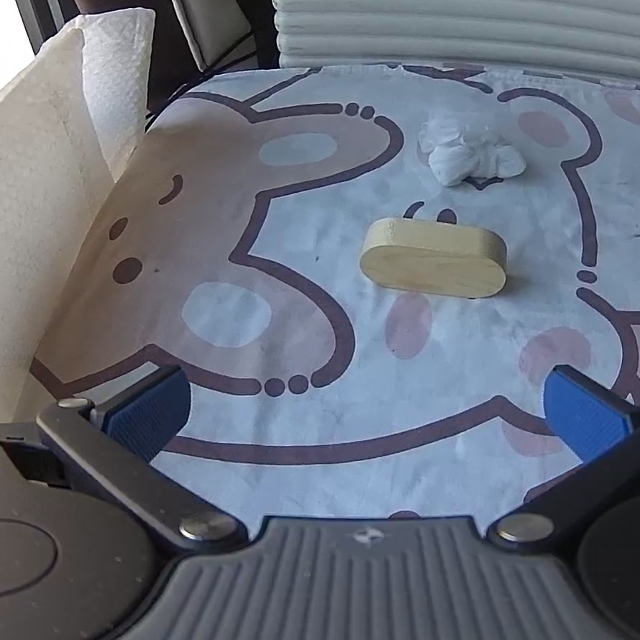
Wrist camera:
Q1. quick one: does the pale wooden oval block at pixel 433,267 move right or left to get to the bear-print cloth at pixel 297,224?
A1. left

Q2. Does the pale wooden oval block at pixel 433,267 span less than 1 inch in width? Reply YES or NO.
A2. NO

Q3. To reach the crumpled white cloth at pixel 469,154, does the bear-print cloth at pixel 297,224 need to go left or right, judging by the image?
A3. right

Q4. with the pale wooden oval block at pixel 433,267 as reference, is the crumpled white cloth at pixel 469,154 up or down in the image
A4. up

